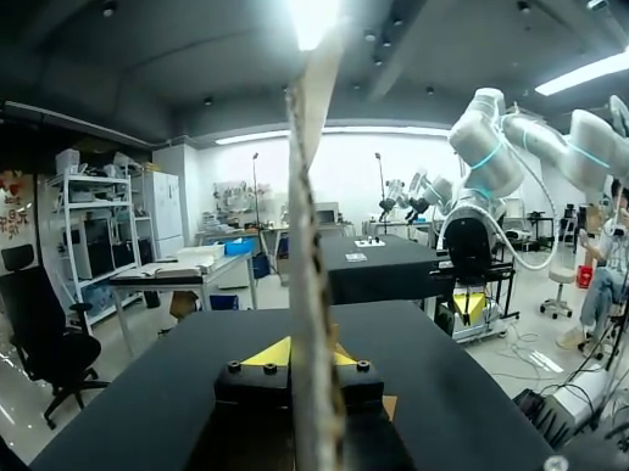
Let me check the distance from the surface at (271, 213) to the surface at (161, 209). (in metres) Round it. approx. 2.0 metres
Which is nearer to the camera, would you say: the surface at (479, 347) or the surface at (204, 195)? the surface at (479, 347)
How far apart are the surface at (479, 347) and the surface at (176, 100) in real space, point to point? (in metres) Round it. approx. 5.5 metres
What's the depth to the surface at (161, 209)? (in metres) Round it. approx. 3.4 metres
